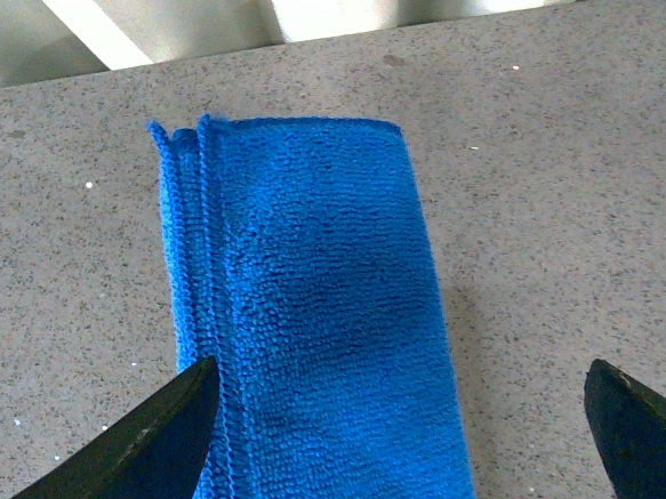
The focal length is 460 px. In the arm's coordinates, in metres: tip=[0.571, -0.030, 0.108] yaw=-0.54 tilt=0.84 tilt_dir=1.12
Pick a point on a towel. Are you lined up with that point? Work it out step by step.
Towel: pixel (317, 344)
Spot straight below the gripper: (395, 391)
Error right in the picture: about -0.023 m
Error up in the picture: about 0.012 m
Picture right, in the arm's axes = (cos(yaw), sin(yaw)) = (cos(-0.54), sin(-0.54)) = (0.858, -0.514)
Picture up, in the arm's axes = (-sin(yaw), cos(yaw)) = (0.514, 0.858)
Move = error right * picture right + error up * picture up = -0.023 * (0.858, -0.514) + 0.012 * (0.514, 0.858) = (-0.014, 0.022) m
Goal = tip + move = (0.571, -0.030) + (-0.014, 0.022) = (0.557, -0.008) m
Distance to move = sqrt((-0.014)^2 + 0.022^2) = 0.026 m
Lined up (within 0.02 m)? 0.026 >= 0.02, so no
